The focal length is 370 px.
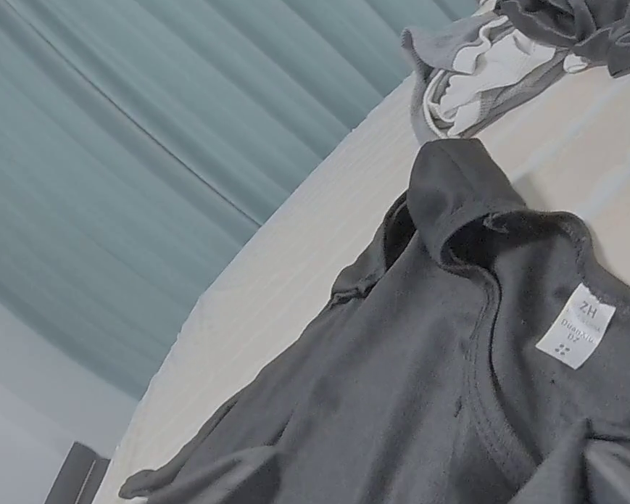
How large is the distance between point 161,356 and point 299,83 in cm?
173.6

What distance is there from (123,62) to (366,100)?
104.7 centimetres

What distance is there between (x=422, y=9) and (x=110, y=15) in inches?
50.39

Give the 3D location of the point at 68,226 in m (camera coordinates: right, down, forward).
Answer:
(-1.301, -0.133, 1.876)

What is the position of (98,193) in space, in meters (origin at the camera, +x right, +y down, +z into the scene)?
(-1.064, -0.280, 1.772)

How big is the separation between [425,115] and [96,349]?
2.549 m

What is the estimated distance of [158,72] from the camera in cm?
149.1

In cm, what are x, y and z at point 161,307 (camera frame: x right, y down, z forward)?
(-85.1, 29.6, 205.9)

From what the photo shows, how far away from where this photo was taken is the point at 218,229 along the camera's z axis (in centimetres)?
179.5

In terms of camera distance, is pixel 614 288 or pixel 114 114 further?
pixel 114 114

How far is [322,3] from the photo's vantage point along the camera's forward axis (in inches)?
51.55

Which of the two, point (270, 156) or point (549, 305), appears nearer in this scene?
point (549, 305)

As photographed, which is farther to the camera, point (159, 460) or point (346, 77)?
point (346, 77)

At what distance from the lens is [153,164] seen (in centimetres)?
167.6

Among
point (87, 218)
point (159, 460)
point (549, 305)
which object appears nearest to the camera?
point (549, 305)

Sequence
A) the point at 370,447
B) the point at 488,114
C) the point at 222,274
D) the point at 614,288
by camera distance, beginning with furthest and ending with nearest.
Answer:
the point at 222,274 → the point at 488,114 → the point at 370,447 → the point at 614,288

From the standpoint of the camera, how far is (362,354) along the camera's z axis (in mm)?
229

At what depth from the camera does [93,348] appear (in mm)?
2278

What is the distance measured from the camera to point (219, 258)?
1.868m

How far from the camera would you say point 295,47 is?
139.7 cm

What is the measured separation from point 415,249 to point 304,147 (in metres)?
1.423

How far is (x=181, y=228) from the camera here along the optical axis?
181.1 centimetres

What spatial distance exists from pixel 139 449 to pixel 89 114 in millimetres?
1494
